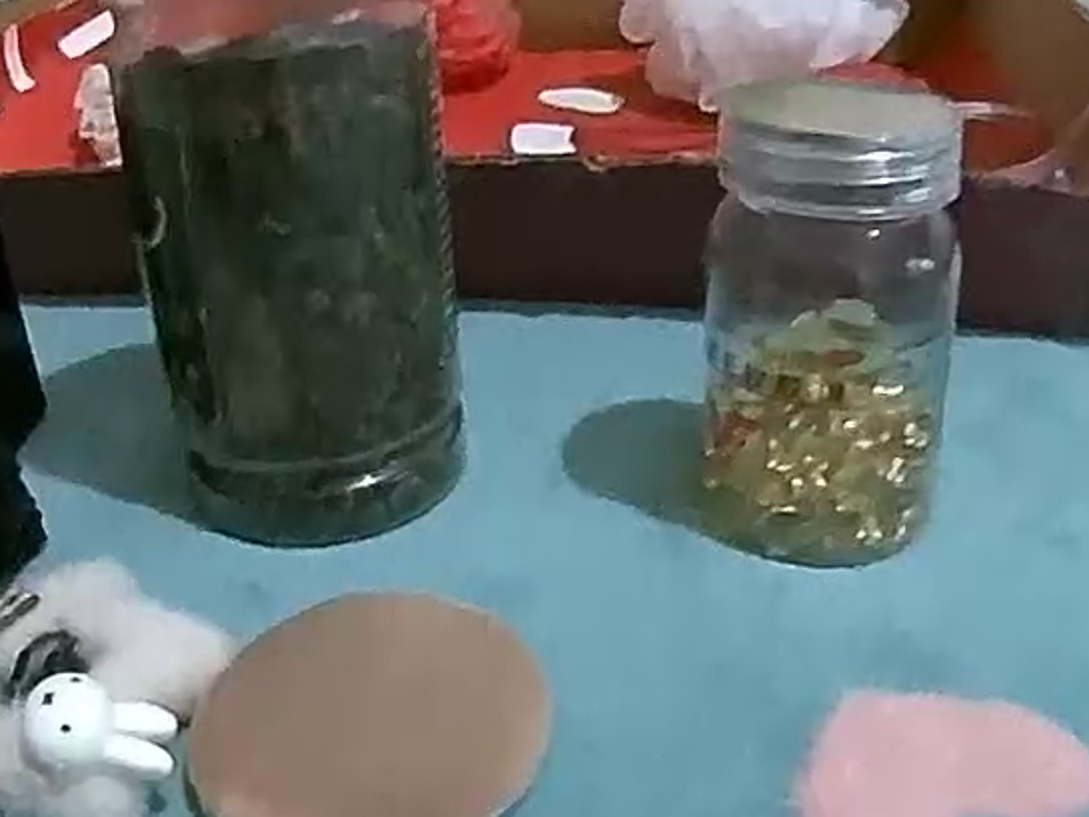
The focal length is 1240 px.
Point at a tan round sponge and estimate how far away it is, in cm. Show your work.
Position in the image: (376, 728)
Edges: (200, 810), (536, 661)
Size in the image = sqrt((536 - 200)**2 + (810 - 661)**2) = 368 px
True size ~ 5.4 cm
Distance from the camera = focal length * true size / size in the image = 1240 * 5.4 / 368 = 18.2 cm
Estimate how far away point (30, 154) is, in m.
0.370
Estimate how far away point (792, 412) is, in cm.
20.4
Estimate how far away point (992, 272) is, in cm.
27.8
